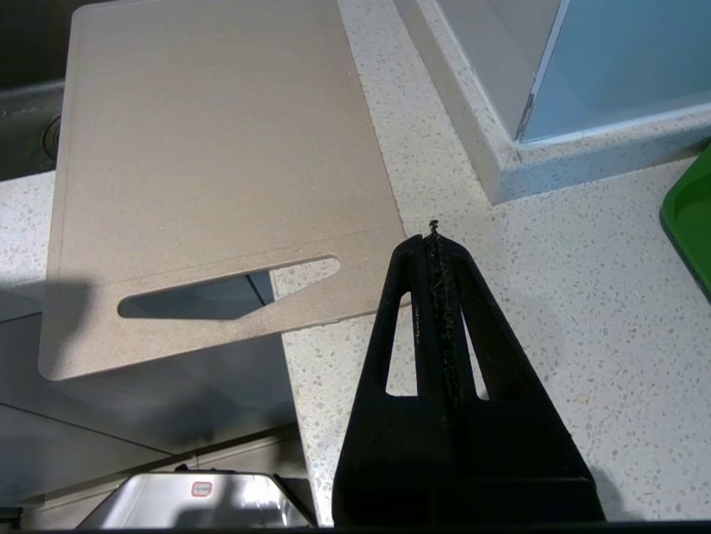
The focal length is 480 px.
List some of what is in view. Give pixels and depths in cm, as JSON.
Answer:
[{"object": "cream-white cutting board", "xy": [204, 147], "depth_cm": 37.4}]

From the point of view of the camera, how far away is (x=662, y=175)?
34.1 centimetres

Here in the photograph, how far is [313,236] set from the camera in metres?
0.336

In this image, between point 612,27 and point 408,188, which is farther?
point 408,188

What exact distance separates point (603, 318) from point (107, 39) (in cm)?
46.5

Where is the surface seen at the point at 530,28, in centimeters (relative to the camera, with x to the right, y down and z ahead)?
(10.0, -13.6, 26.6)

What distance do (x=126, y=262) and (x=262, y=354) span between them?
0.111 m

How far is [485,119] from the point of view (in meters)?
0.331

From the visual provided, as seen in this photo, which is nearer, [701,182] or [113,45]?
[701,182]

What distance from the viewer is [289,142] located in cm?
37.5

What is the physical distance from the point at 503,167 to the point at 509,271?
69 mm

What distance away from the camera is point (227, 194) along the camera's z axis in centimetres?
35.4

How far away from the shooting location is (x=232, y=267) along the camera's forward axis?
32.7 cm

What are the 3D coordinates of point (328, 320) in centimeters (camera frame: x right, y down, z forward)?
(-1.7, 3.4, 30.7)

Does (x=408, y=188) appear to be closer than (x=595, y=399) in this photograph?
No

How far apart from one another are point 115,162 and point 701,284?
1.382 ft

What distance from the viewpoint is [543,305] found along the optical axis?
0.298 metres

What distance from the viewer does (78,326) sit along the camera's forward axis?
315mm
